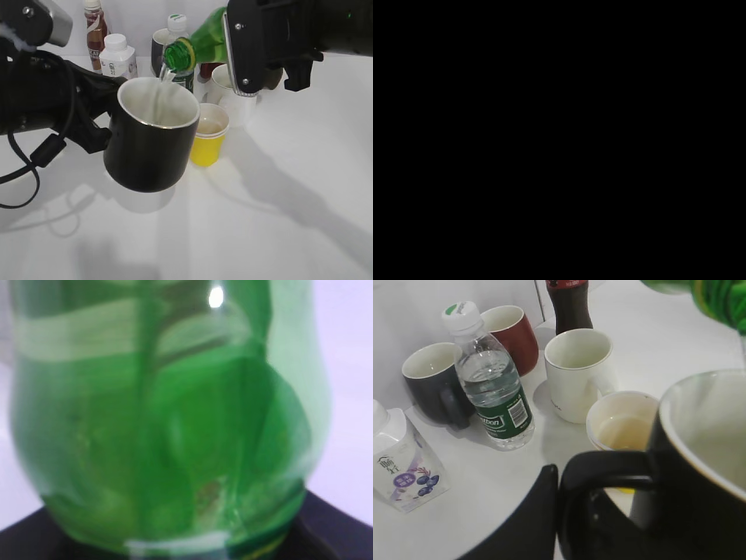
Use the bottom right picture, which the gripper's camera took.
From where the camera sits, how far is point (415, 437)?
0.939 feet

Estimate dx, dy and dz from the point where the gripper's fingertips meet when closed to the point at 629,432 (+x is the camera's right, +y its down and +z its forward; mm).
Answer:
(66, -14, 161)

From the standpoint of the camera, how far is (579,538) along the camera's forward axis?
3.73 inches

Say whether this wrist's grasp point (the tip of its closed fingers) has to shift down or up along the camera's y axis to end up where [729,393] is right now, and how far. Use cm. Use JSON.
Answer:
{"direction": "up", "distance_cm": 4.2}

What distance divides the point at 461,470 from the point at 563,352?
19.0 cm

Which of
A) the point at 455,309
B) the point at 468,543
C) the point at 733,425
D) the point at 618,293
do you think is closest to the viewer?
the point at 733,425

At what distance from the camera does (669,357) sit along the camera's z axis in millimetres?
423

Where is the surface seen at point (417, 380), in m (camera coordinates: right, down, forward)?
(-0.169, -0.035, 0.343)

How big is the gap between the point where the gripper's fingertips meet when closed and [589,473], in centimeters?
3.4

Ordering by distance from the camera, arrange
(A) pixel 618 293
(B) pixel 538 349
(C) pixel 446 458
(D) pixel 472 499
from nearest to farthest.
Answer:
(D) pixel 472 499 < (C) pixel 446 458 < (B) pixel 538 349 < (A) pixel 618 293

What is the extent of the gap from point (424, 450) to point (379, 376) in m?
0.18

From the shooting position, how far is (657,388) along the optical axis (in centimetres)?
38.2

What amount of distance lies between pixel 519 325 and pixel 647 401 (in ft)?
0.76

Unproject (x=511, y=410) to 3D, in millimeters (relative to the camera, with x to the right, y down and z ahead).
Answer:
(-52, 0, 307)

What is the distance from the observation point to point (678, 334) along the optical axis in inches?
18.00

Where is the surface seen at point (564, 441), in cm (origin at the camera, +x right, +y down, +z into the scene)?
(0.6, 3.7, 34.7)

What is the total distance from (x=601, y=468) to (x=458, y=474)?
28.5 cm

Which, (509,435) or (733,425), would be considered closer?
(733,425)

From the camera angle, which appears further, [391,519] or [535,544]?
[391,519]

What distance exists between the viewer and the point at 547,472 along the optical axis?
11.1 cm

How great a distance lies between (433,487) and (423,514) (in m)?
0.03

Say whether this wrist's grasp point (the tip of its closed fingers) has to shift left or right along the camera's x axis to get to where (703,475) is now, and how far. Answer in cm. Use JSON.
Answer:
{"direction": "right", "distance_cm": 3.4}

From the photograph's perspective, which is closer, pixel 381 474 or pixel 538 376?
pixel 381 474

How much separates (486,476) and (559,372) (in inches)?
5.70

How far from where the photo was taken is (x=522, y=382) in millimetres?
444

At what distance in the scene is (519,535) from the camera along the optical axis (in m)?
0.07

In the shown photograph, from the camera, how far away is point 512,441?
338mm
